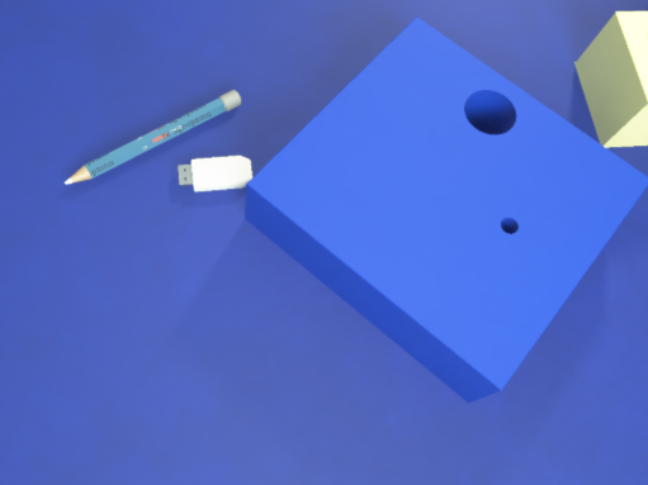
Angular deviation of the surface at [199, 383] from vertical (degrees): 90
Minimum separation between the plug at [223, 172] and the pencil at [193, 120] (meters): 0.020
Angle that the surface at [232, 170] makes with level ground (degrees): 0
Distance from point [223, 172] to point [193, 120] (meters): 0.043
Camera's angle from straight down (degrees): 24
